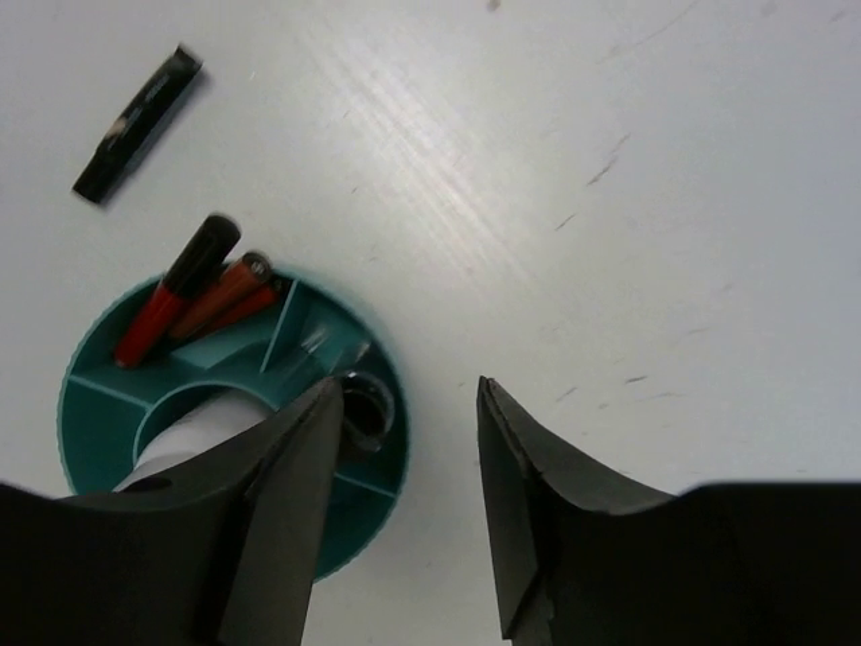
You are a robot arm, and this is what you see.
How long is a straight line from the fingertips to the silver-capped vial located at [361, 404]?
A: 2.8 centimetres B: 5.4 centimetres
=> B
